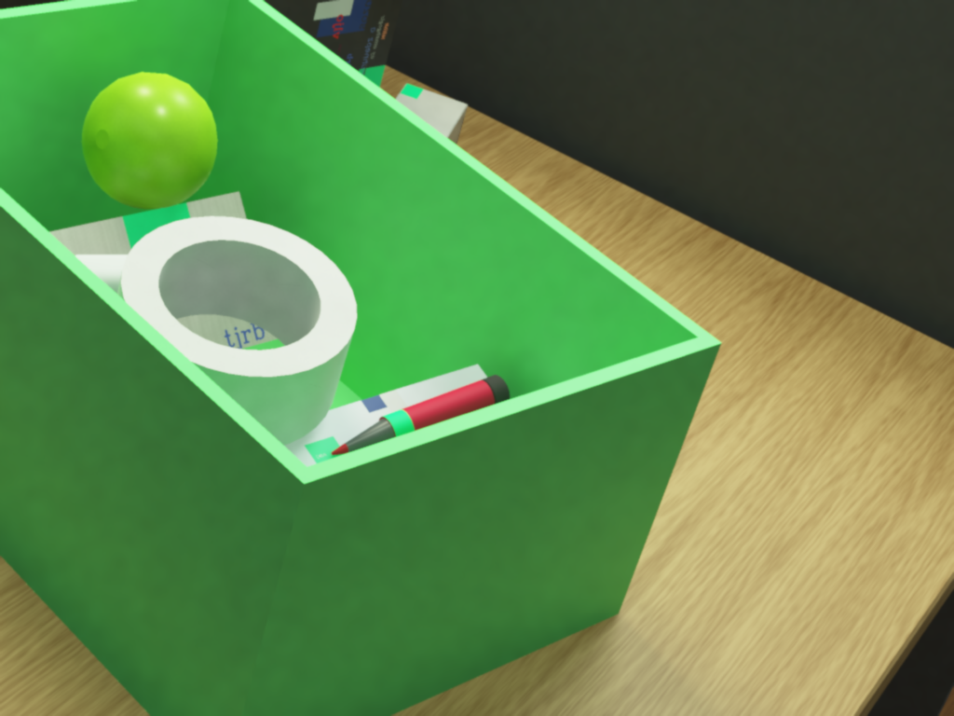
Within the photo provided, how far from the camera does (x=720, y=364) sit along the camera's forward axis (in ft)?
4.471

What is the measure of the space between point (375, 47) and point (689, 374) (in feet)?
1.540

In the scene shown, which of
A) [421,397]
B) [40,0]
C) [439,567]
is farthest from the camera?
[40,0]

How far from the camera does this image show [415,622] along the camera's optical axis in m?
0.987

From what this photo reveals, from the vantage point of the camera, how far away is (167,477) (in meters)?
0.929

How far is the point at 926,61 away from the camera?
4.627ft

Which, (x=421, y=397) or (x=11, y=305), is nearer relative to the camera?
(x=11, y=305)

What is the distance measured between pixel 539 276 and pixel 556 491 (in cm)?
13.9

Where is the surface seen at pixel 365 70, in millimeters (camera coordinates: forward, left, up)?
(1427, 72, 186)

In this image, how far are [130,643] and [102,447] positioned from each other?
3.55 inches

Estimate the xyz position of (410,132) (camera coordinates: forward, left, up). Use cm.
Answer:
(114.8, 3.5, 11.7)

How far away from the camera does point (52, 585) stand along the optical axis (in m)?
1.014

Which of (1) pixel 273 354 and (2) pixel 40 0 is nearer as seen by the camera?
(1) pixel 273 354

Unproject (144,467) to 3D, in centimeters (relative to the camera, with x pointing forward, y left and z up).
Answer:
(94.0, 14.2, -4.7)

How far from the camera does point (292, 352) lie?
3.257 feet

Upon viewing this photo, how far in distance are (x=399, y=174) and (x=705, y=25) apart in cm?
39.1

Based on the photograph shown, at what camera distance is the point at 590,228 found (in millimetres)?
1465

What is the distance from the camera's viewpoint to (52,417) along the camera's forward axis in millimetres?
983

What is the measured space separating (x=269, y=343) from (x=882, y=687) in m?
0.388

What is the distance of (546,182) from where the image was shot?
59.25 inches

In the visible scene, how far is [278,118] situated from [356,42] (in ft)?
0.652

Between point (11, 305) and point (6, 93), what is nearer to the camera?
point (11, 305)

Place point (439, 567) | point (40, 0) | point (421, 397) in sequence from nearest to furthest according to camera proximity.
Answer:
point (439, 567) → point (421, 397) → point (40, 0)
